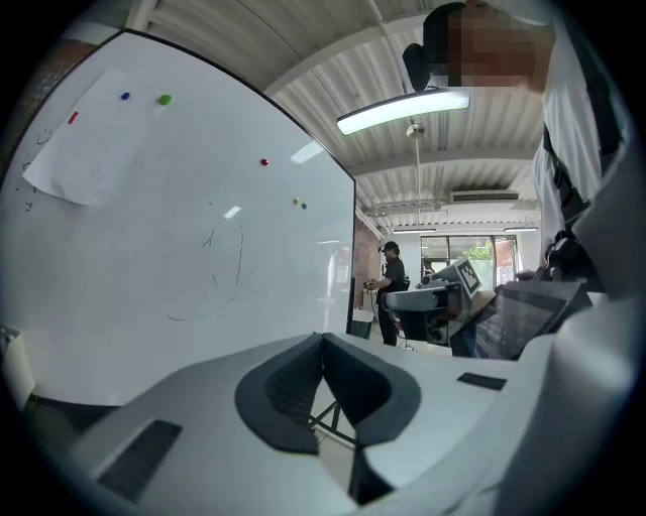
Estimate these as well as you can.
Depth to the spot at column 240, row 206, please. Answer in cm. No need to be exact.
Close to 37 centimetres.

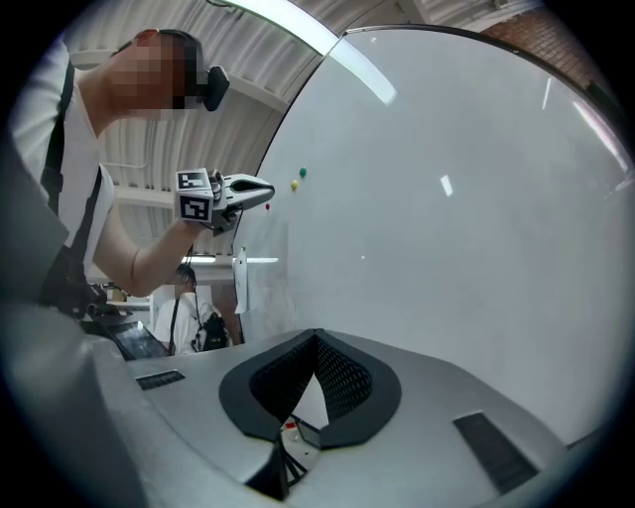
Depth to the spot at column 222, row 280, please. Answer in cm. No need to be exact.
Close to 385 centimetres.

